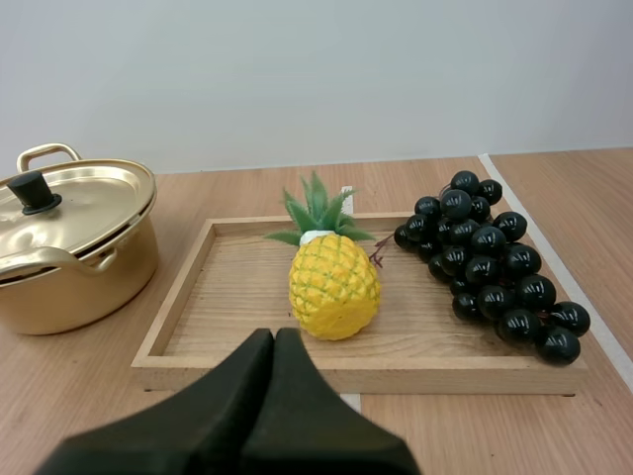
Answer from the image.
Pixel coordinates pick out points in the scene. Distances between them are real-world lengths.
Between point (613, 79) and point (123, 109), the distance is 547 millimeters.
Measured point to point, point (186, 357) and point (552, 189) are 378 millimeters apart.
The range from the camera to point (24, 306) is 254 millimeters.
